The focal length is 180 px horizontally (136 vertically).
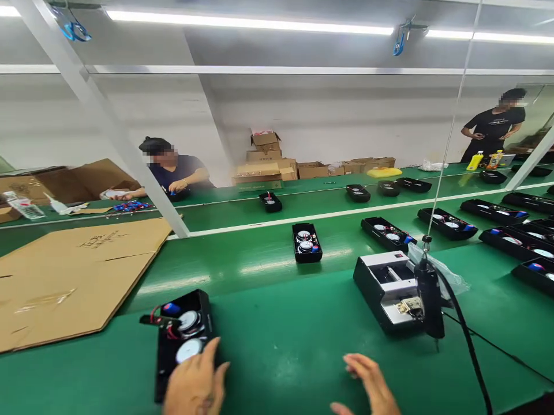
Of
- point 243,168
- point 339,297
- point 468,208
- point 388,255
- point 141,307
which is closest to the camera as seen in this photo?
point 388,255

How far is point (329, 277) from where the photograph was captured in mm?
570

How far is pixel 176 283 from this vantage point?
67.2cm

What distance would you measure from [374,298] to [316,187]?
40.71 inches

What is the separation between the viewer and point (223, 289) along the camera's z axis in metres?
0.608

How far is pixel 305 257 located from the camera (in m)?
0.632

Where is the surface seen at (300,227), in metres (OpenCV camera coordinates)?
(0.102, 0.111, 0.771)

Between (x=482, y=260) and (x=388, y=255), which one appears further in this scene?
(x=482, y=260)

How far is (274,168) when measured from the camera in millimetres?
1530

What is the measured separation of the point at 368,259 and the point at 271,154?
2673 millimetres

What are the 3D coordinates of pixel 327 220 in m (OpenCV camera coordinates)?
(0.248, 0.085, 0.858)

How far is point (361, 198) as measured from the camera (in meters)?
1.104

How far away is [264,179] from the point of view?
1.314 m

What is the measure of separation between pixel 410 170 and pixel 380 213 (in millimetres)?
1251

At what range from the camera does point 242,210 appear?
1.204 m

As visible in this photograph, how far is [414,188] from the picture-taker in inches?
44.81

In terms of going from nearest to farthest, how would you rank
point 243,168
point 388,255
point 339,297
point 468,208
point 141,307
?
point 388,255, point 339,297, point 141,307, point 468,208, point 243,168

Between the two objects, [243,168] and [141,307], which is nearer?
[141,307]

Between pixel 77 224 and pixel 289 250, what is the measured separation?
4.433 feet

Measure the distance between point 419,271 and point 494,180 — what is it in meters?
1.664

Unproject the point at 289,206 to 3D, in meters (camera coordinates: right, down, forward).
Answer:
(0.078, -0.006, 1.123)

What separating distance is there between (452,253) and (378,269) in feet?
1.435

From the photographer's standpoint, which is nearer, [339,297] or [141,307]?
[339,297]
